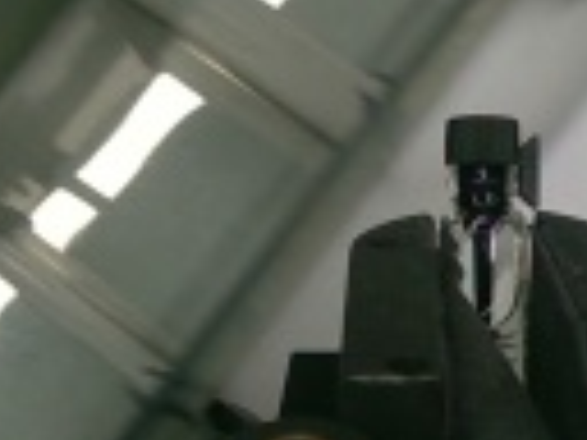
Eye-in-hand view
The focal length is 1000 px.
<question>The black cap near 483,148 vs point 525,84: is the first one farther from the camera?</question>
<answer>no</answer>
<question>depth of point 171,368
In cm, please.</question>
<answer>12.4 cm</answer>
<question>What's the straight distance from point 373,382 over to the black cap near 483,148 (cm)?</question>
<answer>4.9 cm</answer>
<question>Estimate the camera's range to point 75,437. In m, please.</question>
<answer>0.167 m</answer>
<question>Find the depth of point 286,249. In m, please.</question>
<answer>0.127 m</answer>
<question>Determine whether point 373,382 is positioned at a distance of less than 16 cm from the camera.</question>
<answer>yes</answer>
